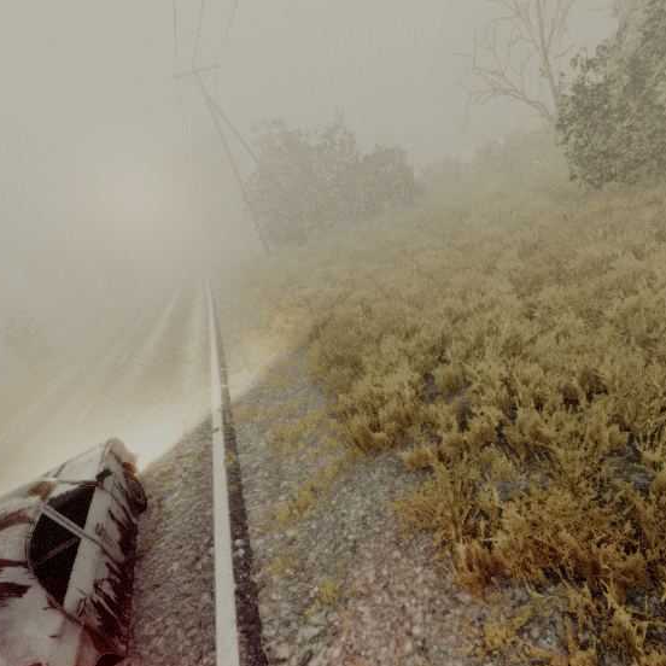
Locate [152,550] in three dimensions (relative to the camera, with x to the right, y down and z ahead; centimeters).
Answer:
(-197, 237, 403)

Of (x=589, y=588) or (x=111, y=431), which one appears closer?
(x=589, y=588)

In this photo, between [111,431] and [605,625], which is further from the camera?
[111,431]

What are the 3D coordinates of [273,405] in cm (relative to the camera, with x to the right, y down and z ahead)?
(-103, 125, 650)

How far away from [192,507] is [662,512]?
14.4 ft

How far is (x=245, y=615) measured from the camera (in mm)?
3037

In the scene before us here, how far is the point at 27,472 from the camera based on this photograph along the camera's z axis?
753cm

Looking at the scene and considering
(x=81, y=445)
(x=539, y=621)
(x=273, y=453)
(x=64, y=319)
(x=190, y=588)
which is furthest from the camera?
(x=64, y=319)

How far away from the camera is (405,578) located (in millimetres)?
2951

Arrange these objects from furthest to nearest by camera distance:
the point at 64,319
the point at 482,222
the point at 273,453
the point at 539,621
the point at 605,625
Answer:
the point at 64,319, the point at 482,222, the point at 273,453, the point at 539,621, the point at 605,625

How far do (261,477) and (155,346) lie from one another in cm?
1099

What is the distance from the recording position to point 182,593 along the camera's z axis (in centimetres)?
339

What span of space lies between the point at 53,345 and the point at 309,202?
27.9 m

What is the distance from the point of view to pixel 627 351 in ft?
13.0

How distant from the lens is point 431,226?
1346cm

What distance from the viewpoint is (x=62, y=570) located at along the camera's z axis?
9.71 feet

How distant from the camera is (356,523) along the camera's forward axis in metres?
3.61

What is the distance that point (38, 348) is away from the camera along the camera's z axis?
23934mm

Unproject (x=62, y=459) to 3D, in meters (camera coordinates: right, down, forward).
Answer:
(-5.43, 2.52, 7.40)

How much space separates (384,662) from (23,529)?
2642 mm

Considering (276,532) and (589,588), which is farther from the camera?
(276,532)

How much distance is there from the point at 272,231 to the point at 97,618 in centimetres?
2298
